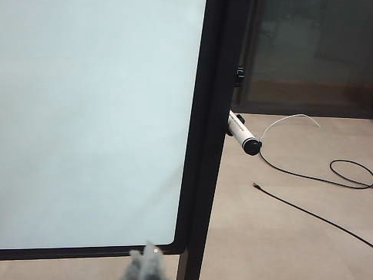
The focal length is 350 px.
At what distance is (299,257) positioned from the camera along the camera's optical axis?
1.338 metres

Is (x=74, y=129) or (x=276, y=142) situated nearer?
(x=74, y=129)

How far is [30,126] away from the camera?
329 millimetres

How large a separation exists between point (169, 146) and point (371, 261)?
1.313 meters

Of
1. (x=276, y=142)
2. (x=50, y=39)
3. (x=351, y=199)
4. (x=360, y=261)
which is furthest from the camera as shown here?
(x=276, y=142)

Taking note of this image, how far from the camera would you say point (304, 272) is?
50.46 inches

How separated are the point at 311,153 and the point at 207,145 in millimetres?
1892

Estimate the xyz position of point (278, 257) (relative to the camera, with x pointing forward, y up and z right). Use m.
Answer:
(1.329, -0.434, 0.341)

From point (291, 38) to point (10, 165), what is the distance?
224.9 centimetres

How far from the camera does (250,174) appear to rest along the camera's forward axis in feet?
5.981

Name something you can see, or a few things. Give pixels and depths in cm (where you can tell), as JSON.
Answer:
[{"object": "thin white lead", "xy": [298, 116], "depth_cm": 256.7}, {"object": "dark glass door", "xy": [318, 23]}, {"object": "pen", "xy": [243, 135], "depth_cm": 32.2}]

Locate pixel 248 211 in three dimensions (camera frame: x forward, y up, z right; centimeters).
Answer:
(154.6, -31.2, 27.0)

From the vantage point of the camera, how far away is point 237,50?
0.315m

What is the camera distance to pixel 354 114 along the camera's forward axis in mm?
2610

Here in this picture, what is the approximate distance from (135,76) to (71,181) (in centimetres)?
13.2

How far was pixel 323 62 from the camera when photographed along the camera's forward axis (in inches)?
94.86

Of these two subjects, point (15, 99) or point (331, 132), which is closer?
point (15, 99)

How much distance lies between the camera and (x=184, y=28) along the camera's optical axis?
1.018 feet
